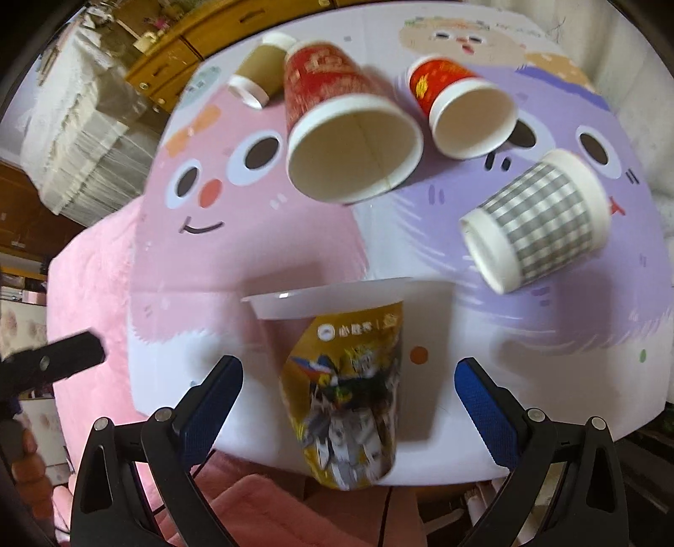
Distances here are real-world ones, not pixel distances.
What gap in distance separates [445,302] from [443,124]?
0.128m

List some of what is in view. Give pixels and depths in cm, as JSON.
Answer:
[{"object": "printed plastic cup", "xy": [350, 378], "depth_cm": 11.3}]

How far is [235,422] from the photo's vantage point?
20.6 centimetres

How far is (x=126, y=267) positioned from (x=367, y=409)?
24.56 inches

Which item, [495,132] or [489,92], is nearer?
[489,92]

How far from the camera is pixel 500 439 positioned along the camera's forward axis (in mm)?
66

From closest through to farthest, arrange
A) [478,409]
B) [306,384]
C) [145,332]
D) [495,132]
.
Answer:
[478,409] → [306,384] → [495,132] → [145,332]

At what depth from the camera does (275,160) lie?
22.6 centimetres

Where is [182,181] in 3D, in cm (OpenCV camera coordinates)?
(-21.6, -13.8, 26.4)

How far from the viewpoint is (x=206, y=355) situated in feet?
0.726

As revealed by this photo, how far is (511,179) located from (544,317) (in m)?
0.114

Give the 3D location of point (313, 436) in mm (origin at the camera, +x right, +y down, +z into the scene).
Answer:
(-19, 79, 120)

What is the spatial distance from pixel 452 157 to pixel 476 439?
22.7cm

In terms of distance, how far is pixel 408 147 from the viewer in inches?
5.99

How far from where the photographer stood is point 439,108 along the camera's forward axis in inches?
5.26

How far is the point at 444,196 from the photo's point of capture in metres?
0.183

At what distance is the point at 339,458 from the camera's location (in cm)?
11.7

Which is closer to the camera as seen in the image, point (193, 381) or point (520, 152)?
point (520, 152)
